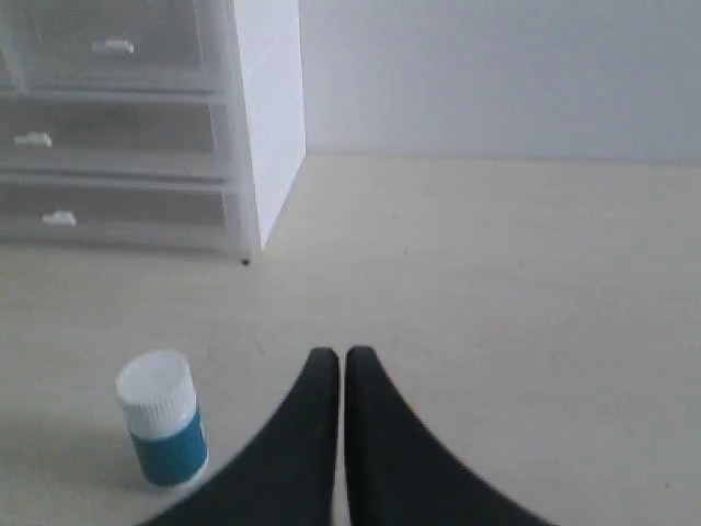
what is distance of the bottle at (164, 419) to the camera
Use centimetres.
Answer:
Close to 27 cm.
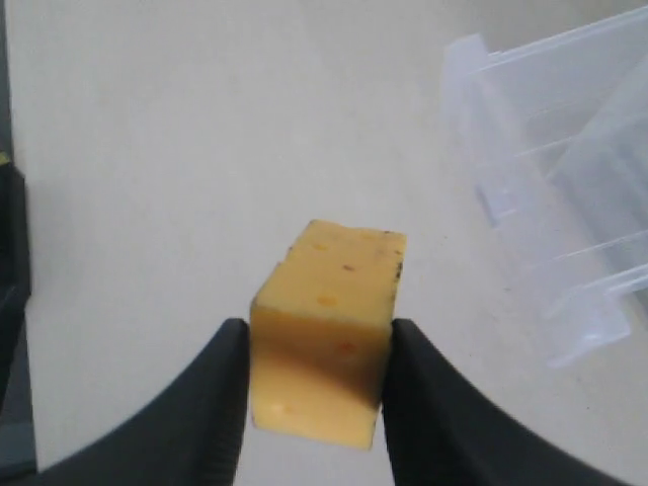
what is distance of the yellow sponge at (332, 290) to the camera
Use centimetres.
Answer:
Close to 12 cm.
